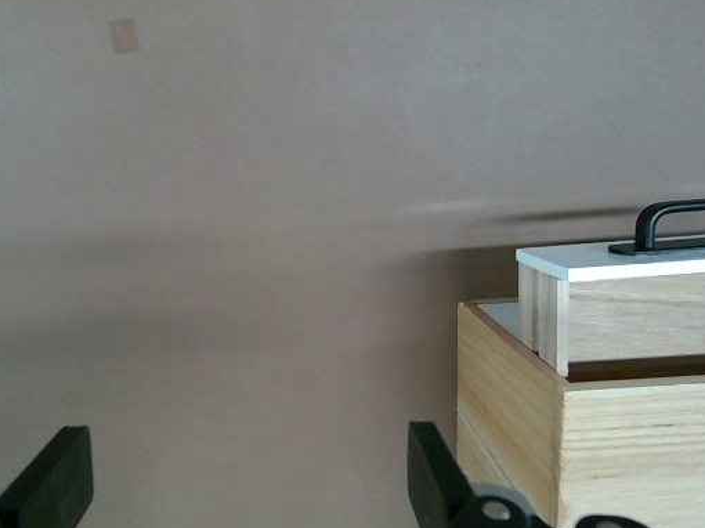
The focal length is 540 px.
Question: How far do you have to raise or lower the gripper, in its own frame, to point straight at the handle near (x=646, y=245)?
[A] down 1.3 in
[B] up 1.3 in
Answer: B

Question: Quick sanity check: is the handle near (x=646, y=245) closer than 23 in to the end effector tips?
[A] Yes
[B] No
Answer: A

